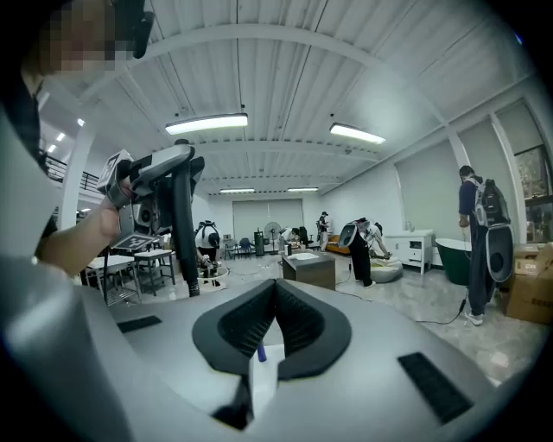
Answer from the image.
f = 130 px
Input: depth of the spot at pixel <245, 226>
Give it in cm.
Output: approximately 481.6 cm
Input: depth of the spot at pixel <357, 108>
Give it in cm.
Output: approximately 150.8 cm
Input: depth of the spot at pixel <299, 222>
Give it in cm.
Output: approximately 503.6 cm
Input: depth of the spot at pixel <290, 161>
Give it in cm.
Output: approximately 333.1 cm
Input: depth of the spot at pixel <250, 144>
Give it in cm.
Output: approximately 233.4 cm
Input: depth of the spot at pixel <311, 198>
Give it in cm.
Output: approximately 499.1 cm
